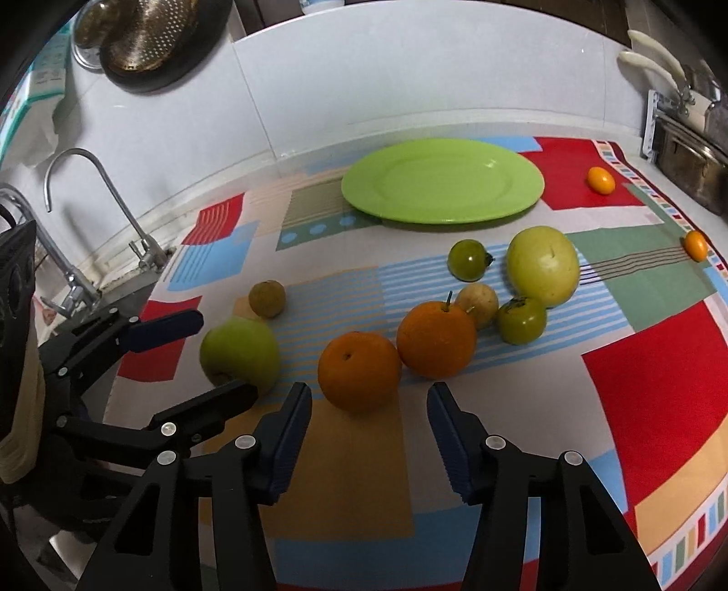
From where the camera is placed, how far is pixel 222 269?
265mm

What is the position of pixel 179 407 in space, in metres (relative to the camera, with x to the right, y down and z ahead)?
(-0.077, 0.039, 0.090)

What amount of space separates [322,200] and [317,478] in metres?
0.284

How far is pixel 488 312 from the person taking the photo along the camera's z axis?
144 mm

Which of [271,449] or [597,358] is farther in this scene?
[597,358]

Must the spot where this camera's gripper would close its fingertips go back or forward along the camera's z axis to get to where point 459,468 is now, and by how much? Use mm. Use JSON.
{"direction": "back", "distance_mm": 58}

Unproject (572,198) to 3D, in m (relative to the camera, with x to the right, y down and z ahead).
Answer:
(0.222, -0.124, 0.226)

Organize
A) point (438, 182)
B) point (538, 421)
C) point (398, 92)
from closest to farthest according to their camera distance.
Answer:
point (538, 421) → point (438, 182) → point (398, 92)

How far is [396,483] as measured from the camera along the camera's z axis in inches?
4.52

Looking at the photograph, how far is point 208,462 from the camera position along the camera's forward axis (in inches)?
2.50

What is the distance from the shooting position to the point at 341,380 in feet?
0.404

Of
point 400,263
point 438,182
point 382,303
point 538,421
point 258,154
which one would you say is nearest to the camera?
point 538,421

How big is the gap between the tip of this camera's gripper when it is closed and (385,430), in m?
0.025

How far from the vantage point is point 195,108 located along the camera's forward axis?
0.864ft

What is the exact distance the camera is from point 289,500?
11.7 centimetres

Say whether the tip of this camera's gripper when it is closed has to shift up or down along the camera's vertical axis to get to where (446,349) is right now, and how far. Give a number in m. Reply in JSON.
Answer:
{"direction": "up", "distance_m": 0.020}

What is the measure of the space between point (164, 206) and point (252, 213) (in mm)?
215

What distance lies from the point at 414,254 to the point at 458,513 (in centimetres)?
17.8

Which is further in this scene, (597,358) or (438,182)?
(438,182)

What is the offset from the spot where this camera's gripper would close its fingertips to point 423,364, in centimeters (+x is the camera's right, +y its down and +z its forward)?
(2.5, -1.2, 0.0)

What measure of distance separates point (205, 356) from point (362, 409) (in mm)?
90

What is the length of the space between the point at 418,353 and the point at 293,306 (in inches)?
4.42

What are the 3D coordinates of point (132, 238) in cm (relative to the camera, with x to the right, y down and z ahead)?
(-46.3, -14.5, 39.1)

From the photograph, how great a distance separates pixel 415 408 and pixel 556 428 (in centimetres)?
7.7

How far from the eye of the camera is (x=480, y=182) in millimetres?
257

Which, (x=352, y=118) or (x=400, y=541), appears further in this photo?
(x=352, y=118)

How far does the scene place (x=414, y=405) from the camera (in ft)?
0.456
